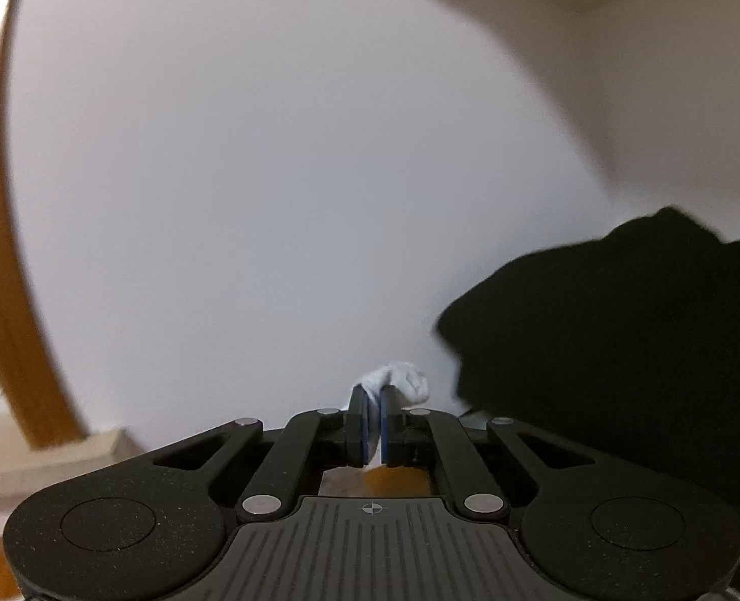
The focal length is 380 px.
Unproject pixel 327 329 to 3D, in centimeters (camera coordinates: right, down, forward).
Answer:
(-3.0, 2.0, 26.3)

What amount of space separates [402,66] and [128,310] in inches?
9.90

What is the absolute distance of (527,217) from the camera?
292mm

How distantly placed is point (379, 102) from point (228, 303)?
169 mm

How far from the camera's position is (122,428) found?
22.9 centimetres

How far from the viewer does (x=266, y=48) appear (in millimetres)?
200

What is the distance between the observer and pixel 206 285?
0.229 meters

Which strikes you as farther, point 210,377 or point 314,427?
point 210,377

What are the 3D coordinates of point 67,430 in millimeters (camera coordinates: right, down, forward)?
(-225, 95, 201)

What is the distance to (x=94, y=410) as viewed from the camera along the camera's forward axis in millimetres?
217

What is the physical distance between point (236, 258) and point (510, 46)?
10.87 inches

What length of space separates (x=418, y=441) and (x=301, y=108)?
211mm

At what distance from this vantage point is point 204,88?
19.5 cm

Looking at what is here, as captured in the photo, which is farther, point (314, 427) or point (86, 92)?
point (86, 92)

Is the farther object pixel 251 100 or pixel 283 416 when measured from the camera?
pixel 283 416

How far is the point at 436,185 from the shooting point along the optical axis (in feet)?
0.858

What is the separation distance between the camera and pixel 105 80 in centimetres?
16.9

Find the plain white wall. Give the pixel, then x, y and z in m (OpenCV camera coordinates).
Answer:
[265, 194], at (-0.066, -0.067, 0.227)
